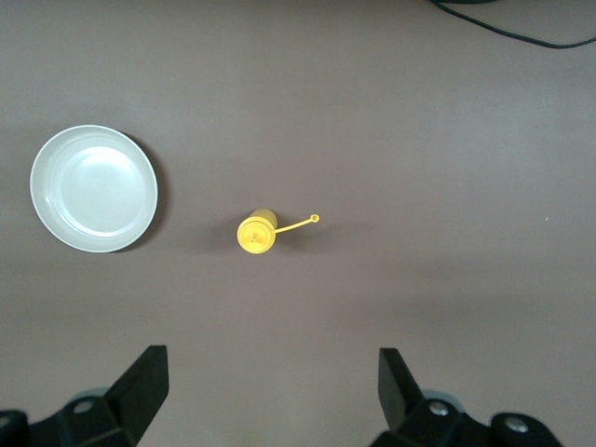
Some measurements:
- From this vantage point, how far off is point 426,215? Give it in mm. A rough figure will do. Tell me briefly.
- It's about 594mm away.
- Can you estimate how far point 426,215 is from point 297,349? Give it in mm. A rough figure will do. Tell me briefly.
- About 317mm, straight-line.
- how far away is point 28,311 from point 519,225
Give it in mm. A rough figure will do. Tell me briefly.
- It comes to 845mm.
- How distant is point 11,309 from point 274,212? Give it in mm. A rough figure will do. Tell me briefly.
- Close to 480mm.
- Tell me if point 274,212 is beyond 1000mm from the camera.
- No
